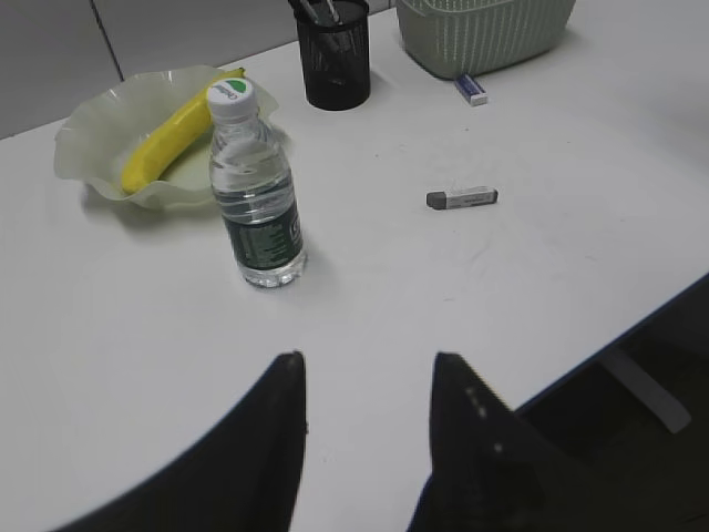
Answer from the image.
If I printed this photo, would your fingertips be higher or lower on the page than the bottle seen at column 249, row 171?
In the photo, the fingertips appear lower than the bottle seen at column 249, row 171.
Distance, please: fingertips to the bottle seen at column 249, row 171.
Close to 10.8 in.
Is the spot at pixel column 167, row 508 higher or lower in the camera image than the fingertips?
In the camera image, the spot at pixel column 167, row 508 appears lower than the fingertips.
